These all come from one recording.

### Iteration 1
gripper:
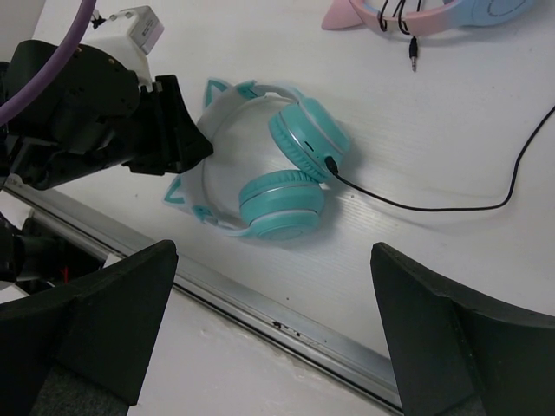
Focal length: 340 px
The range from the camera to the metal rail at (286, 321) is 14.4 inches.

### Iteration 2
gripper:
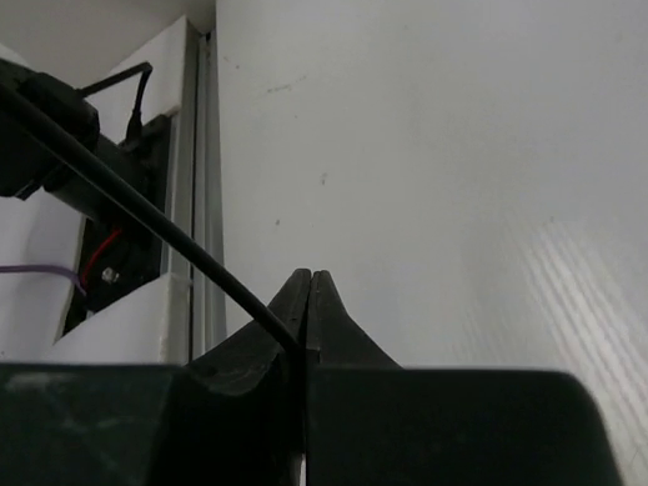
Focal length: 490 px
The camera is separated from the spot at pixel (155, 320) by 12.8 inches.
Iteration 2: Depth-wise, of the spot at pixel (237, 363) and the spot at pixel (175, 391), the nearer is the spot at pixel (175, 391).
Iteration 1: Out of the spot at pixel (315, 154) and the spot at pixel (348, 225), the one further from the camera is the spot at pixel (348, 225).

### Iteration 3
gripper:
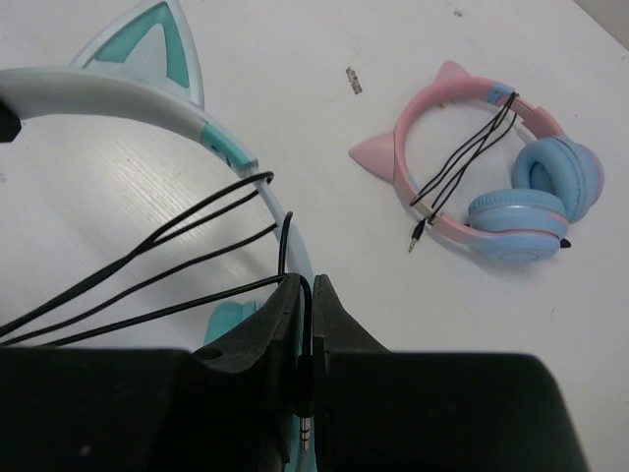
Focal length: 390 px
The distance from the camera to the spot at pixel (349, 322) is 3.8 inches.
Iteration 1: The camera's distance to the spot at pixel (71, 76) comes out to 8.2 inches.
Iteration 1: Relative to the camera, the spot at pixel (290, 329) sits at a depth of 14.3 inches.
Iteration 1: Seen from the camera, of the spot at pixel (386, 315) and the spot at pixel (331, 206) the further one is the spot at pixel (331, 206).
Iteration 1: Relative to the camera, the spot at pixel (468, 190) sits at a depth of 12.3 inches.
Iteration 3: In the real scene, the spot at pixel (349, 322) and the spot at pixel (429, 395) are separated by 2.6 inches, point to point.
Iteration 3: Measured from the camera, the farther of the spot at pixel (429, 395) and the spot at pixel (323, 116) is the spot at pixel (323, 116).
